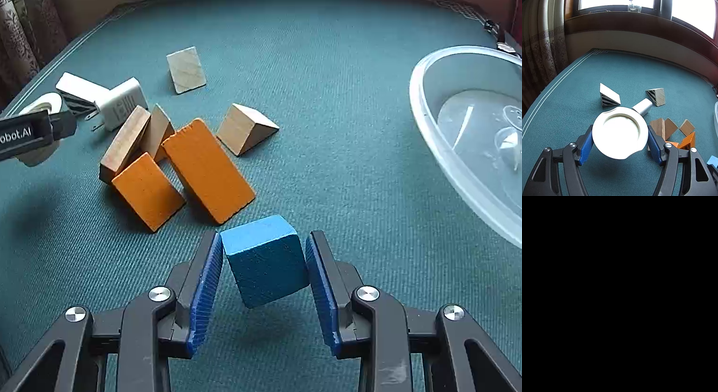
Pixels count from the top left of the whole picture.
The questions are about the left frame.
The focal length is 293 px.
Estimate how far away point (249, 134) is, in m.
0.199
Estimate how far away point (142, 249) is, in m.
0.162
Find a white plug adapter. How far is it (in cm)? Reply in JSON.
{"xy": [120, 103], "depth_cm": 23.1}
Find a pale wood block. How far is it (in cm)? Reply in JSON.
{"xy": [185, 69], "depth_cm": 26.4}
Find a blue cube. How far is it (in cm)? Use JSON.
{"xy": [265, 261], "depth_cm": 10.7}
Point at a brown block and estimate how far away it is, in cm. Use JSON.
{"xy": [125, 144], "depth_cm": 19.1}
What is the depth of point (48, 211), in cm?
18.6
